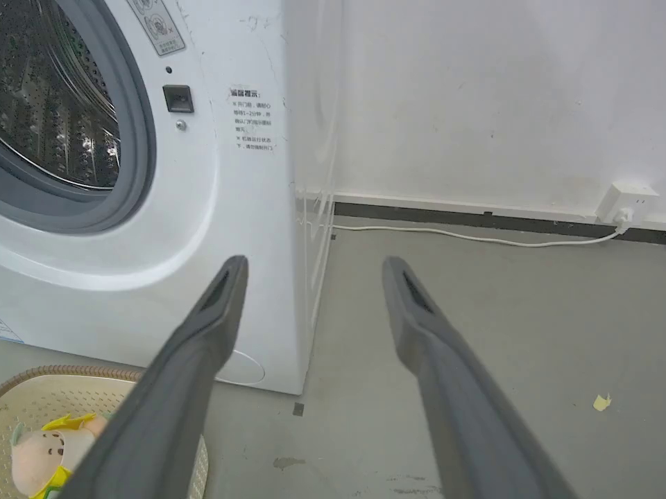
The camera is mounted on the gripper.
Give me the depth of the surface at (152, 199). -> 0.341 meters.
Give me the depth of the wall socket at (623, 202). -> 0.810 meters.
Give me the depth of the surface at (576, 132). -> 0.747 meters.
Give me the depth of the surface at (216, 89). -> 0.241 meters.
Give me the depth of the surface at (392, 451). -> 0.520 meters.
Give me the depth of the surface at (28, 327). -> 0.531 meters.
